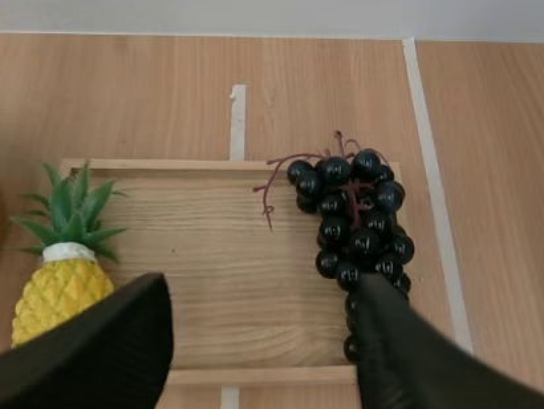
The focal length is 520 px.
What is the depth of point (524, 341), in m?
0.372
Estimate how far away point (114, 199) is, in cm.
39.2
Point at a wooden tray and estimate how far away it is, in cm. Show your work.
Pixel: (259, 320)
Endpoints: (220, 163), (226, 384)
Span in pixels = √((226 − 220)² + (384 − 163)²) = 221 px
Physical span ≈ 15.8 cm
Depth = focal length × physical span / span in pixels = 520 × 15.8 / 221 = 37.2 cm
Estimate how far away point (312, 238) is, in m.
0.390
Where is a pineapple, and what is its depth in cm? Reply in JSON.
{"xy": [70, 280], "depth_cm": 30.3}
